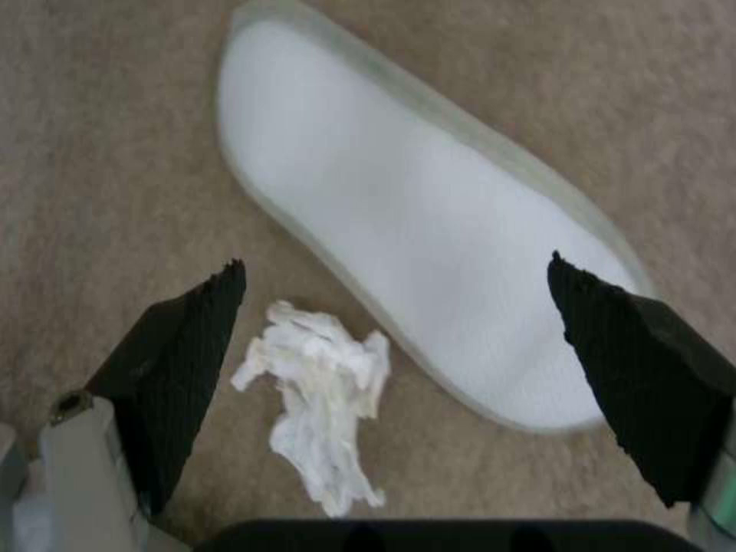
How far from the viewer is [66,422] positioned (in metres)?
0.07

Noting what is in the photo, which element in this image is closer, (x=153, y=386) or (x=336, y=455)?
(x=153, y=386)

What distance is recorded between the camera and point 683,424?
0.249 feet

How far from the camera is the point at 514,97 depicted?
21.9 centimetres

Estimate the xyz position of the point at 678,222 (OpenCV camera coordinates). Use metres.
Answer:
(0.189, -0.024, 0.222)

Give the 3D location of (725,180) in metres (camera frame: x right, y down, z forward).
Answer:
(0.214, -0.043, 0.218)

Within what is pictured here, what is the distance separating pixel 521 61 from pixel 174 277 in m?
0.23

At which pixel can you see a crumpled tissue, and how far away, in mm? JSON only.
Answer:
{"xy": [322, 398], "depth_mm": 230}

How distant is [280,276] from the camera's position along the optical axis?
23.3cm

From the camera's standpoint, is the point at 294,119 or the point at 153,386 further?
the point at 294,119

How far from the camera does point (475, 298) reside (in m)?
0.22

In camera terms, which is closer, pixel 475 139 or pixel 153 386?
pixel 153 386

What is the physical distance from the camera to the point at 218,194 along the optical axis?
0.754 feet

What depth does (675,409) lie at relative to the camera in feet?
0.26

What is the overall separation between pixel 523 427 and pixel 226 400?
0.19 metres

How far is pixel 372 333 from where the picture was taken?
0.23 meters

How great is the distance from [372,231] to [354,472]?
11.5 centimetres

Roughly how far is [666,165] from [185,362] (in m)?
0.27
